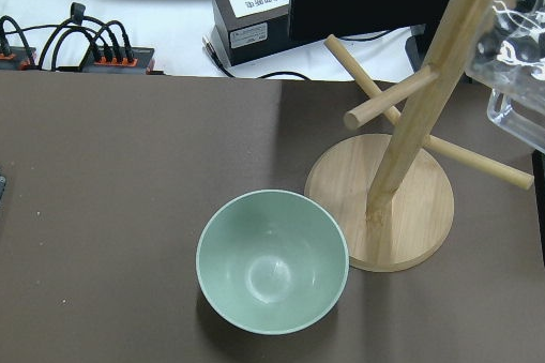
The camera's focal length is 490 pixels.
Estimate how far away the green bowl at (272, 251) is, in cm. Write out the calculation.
Physical size ~ 13.3 cm
Edge pixels: (219, 209), (324, 314)
Size in the image = sqrt((324 - 219)**2 + (314 - 209)**2) = 148 px
Distance from the camera = focal length * physical size / size in the image = 490 * 13.3 / 148 = 44.0 cm
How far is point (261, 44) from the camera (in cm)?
67.8
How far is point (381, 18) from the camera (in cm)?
54.5
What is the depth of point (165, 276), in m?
0.493
